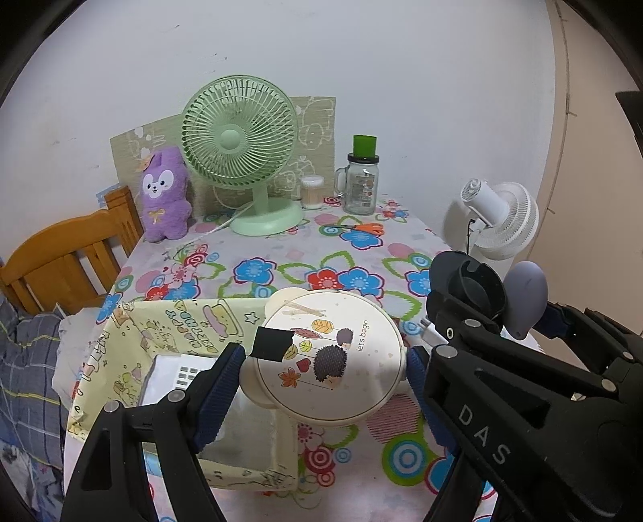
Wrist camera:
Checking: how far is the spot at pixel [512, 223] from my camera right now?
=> About 57.9cm.
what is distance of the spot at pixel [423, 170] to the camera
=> Roughly 68.2cm from the viewpoint.
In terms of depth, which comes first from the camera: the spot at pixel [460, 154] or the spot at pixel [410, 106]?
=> The spot at pixel [410, 106], I think.
